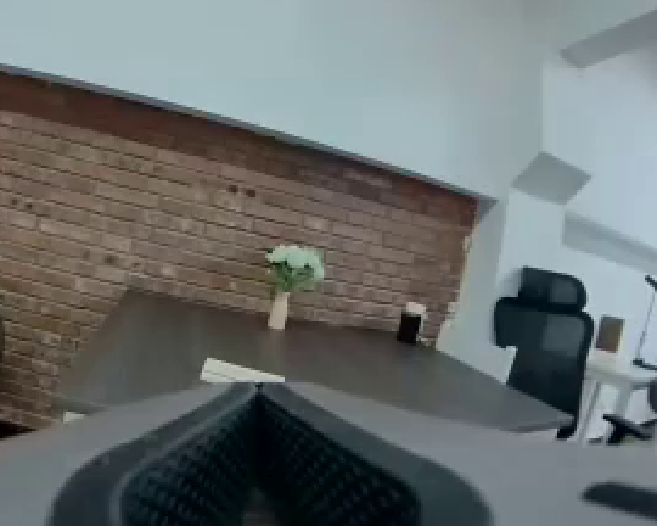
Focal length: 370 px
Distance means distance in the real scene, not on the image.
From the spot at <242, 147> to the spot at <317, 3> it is 25 inches.
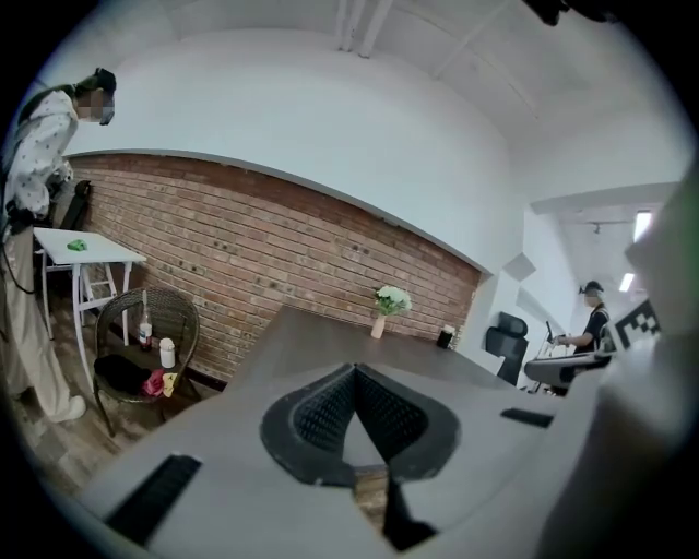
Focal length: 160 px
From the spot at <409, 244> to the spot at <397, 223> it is 7 inches.
